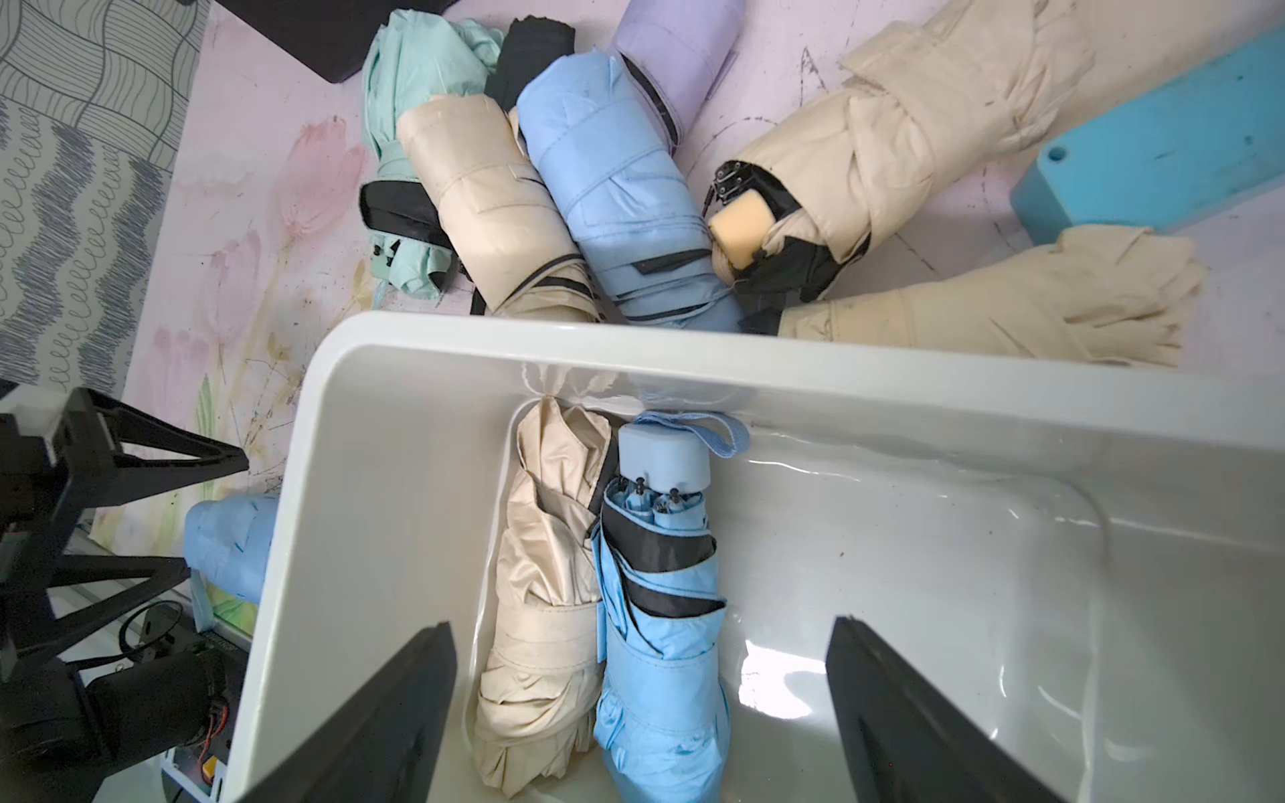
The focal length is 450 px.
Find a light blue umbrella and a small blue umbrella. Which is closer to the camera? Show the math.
Light blue umbrella: pixel (600, 154), depth ≈ 21.9 cm
Small blue umbrella: pixel (662, 731), depth ≈ 18.4 cm
Compare the depths: 18.4 < 21.9
Closer to the camera: small blue umbrella
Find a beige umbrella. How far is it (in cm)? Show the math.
Location: (502, 221)
Edges: (451, 243), (547, 191)
Span in pixels = √((547 − 451)² + (243 − 191)²) = 109 px
Actual span ≈ 5.6 cm
Depth = focal length × actual span / span in pixels = 450 × 5.6 / 109 = 23.1 cm
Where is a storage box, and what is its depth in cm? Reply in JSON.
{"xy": [1037, 514], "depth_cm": 19.6}
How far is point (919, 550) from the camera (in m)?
0.21
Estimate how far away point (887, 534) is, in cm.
21.9
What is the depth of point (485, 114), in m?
0.24
